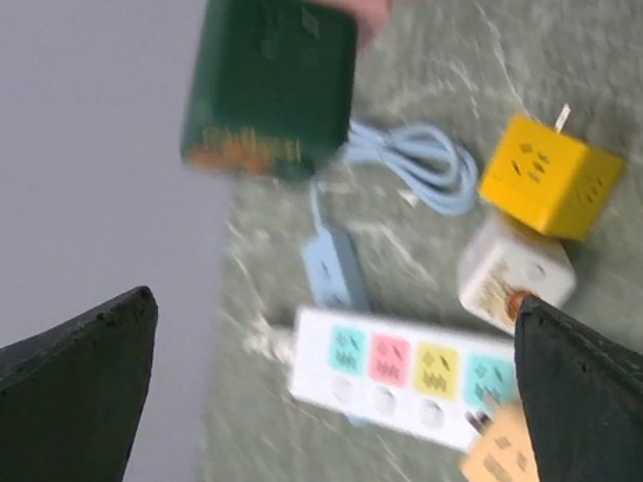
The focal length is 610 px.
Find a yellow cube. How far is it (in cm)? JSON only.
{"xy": [550, 178], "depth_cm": 36.6}
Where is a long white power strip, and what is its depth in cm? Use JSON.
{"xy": [406, 369], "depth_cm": 44.7}
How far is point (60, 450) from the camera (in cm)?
10.0
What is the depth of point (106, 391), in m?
0.118
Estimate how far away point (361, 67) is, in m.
0.585
